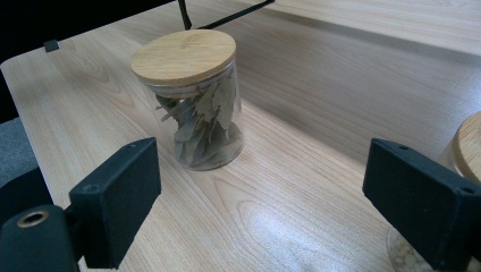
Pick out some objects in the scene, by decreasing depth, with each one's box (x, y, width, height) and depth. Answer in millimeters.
glass jar with wooden lid: [132, 29, 112, 141], 134 mm
glass jar with wooden lid: [388, 112, 93, 160], 82 mm

